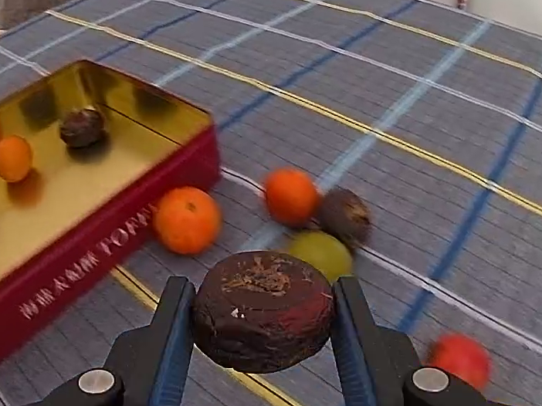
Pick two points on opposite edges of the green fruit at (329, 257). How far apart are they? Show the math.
Physical size: about 3.7 cm
Opposite edges: (297, 235), (352, 273)
Apparent size = sqrt((352 - 297)^2 + (273 - 235)^2) = 67 px
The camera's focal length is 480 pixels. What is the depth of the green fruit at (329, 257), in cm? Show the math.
Depth = focal length * physical size / apparent size = 480 * 3.7 / 67 = 26.5 cm
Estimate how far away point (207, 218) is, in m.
0.279
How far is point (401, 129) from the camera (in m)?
0.379
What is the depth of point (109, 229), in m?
0.266
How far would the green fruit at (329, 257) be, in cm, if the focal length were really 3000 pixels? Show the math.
Depth = focal length * physical size / apparent size = 3000 * 3.7 / 67 = 165.7 cm
